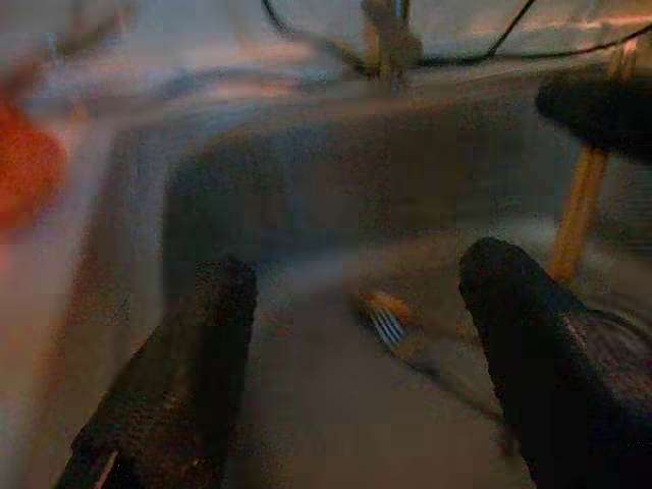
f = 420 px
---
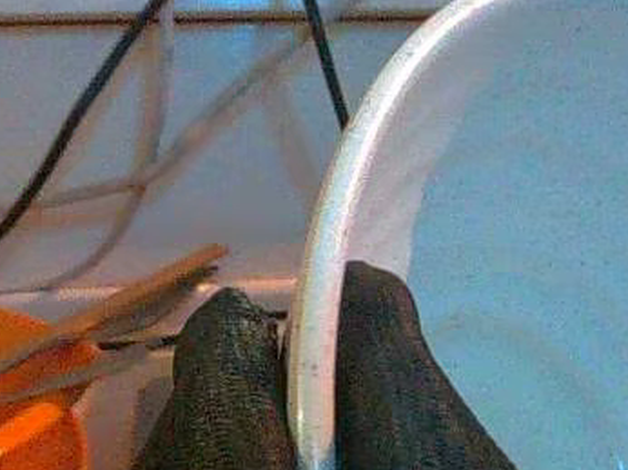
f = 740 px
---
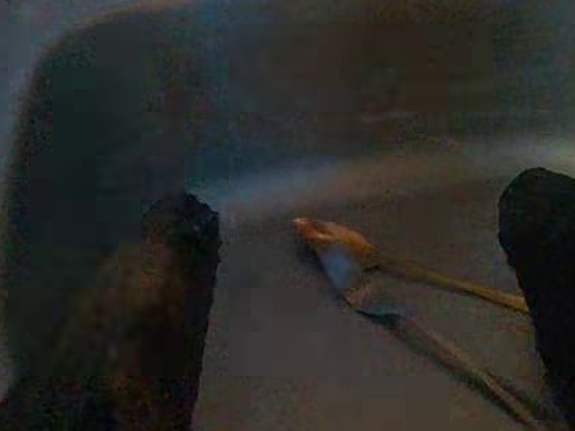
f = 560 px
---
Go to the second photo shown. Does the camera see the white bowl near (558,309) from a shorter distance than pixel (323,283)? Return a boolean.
false
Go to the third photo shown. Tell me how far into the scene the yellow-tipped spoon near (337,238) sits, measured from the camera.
423 millimeters
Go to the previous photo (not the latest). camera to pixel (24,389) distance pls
287 millimeters
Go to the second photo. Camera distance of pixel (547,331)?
166 millimeters
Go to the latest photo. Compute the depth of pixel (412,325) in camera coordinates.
375 millimeters
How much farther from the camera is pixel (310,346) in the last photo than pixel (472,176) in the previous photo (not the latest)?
218 millimeters
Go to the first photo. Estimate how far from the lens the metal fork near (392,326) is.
395 millimeters
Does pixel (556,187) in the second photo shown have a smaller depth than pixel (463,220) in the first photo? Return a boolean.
true
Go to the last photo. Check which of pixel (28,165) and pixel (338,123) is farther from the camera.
pixel (338,123)
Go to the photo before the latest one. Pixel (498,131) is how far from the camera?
142 millimeters
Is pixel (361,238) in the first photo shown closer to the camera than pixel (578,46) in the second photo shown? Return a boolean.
false
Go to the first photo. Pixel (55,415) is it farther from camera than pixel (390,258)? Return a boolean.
false
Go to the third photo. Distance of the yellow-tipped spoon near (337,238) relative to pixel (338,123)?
96 millimeters
